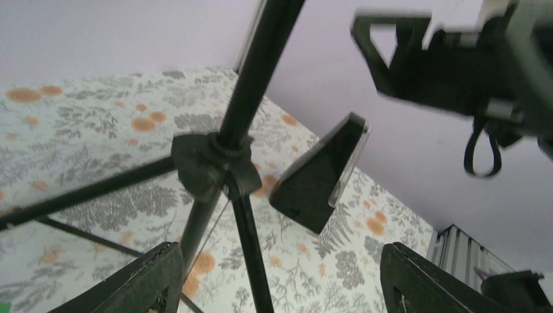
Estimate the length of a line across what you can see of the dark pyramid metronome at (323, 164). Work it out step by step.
Physical size ≈ 20.3 cm
Edges: (292, 219), (354, 113)
Size in the image = √((354 - 292)² + (219 - 113)²) = 123 px
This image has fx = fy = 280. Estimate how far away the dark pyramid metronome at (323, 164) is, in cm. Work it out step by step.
Depth = focal length · physical size / size in the image = 280 · 20.3 / 123 = 46.2 cm
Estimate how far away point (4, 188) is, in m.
0.34
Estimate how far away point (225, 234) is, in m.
0.41
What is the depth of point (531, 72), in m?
0.12
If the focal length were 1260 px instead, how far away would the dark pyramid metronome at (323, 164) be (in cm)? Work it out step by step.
Depth = focal length · physical size / size in the image = 1260 · 20.3 / 123 = 208.0 cm
